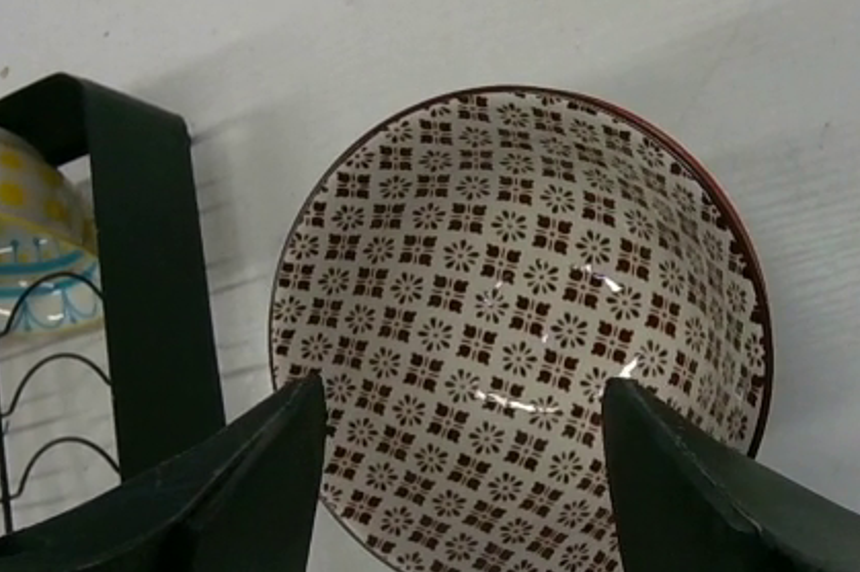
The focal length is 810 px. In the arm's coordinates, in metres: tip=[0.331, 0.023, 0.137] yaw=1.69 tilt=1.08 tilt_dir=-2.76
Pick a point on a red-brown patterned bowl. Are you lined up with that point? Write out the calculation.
Red-brown patterned bowl: pixel (516, 247)
Going straight down, the gripper lands at: (587, 402)
Error right in the picture ≈ -0.016 m
Error up in the picture ≈ 0.041 m
Picture right, in the arm's axes = (cos(yaw), sin(yaw)) = (cos(1.69), sin(1.69)) = (-0.119, 0.993)
Picture up, in the arm's axes = (-sin(yaw), cos(yaw)) = (-0.993, -0.119)
Move = error right · picture right + error up · picture up = -0.016 · (-0.119, 0.993) + 0.041 · (-0.993, -0.119) = (-0.039, -0.021) m
Target = tip + move = (0.331, 0.023) + (-0.039, -0.021) = (0.292, 0.002) m
Length of the move = √((-0.039)² + (-0.021)²) = 0.044 m
Lined up (within 0.02 m)? 0.044 ≥ 0.02, so no
